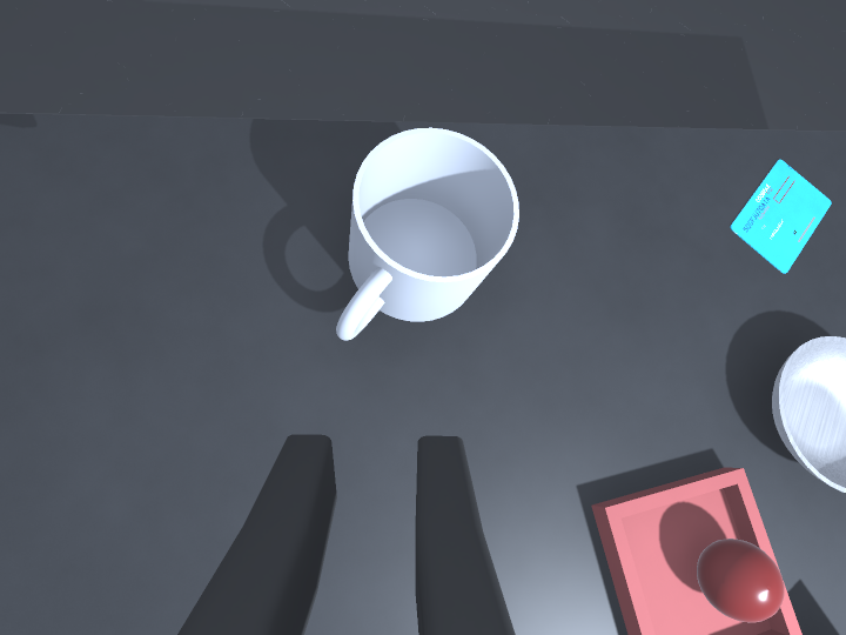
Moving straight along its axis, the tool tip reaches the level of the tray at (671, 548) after 5.5 inches.
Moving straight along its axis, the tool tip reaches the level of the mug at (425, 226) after 10.0 inches.
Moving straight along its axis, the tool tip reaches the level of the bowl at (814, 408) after 8.4 inches.
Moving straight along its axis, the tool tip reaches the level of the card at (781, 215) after 12.4 inches.
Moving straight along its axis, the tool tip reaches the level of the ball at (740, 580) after 4.2 inches.
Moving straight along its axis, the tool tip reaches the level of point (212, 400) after 6.4 inches.
